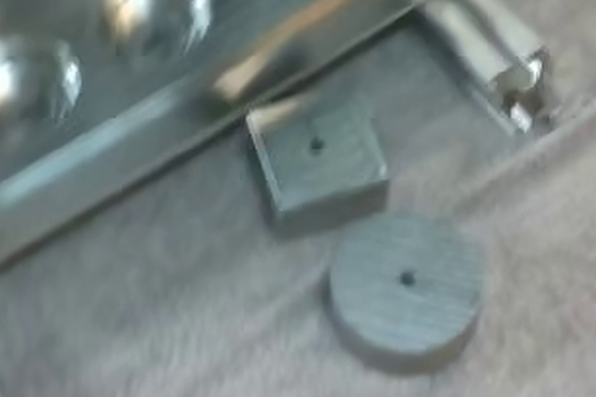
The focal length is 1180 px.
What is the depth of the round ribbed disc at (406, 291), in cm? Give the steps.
True size ≈ 5.0 cm
Edge pixels: (406, 215), (406, 372)
Apparent size = 372 - 215 = 157 px
Depth = focal length × true size / apparent size = 1180 × 5.0 / 157 = 37.6 cm
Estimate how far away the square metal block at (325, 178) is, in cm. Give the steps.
True size ≈ 4.5 cm
Edge pixels: (305, 97), (337, 225)
Apparent size = √((337 - 305)² + (225 - 97)²) = 132 px
Depth = focal length × true size / apparent size = 1180 × 4.5 / 132 = 40.2 cm
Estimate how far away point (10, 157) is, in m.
0.371
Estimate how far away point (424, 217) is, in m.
0.384
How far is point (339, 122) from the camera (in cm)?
40.0
